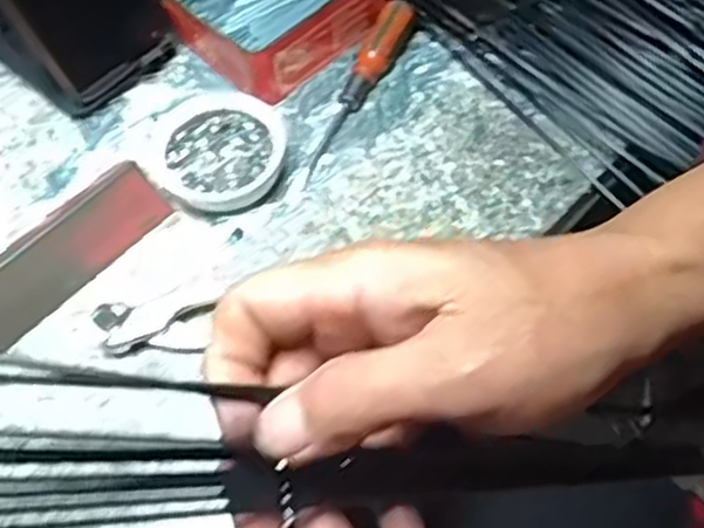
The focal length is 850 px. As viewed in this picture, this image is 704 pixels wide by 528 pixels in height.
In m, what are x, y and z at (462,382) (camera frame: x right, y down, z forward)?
(0.027, 0.029, 0.207)

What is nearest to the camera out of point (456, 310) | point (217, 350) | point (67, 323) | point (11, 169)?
point (456, 310)

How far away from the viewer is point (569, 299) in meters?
0.214

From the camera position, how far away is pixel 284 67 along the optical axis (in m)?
0.524

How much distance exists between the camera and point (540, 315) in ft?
0.689

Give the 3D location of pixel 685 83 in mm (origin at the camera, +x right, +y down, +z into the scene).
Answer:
(206, -112, 505)

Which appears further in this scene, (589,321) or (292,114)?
(292,114)

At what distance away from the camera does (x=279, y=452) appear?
0.222m

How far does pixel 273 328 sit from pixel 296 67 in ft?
1.082

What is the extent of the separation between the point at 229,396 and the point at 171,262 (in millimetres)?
263

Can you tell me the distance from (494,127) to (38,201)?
0.272m

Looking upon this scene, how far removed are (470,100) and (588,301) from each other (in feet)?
1.103

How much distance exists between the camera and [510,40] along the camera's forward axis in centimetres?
53.9

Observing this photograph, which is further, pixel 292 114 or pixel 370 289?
pixel 292 114

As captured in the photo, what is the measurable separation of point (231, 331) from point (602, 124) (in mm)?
350

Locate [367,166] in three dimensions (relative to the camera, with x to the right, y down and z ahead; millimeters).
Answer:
(9, -58, 510)

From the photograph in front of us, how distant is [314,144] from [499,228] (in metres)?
0.124

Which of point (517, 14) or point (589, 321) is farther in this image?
point (517, 14)

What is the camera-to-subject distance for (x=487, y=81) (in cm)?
53.6

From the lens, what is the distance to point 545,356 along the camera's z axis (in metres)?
0.208

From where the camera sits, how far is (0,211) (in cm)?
50.8

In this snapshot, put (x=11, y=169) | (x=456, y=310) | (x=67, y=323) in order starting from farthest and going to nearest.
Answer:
(x=11, y=169)
(x=67, y=323)
(x=456, y=310)

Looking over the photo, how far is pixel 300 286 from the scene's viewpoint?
0.745 ft
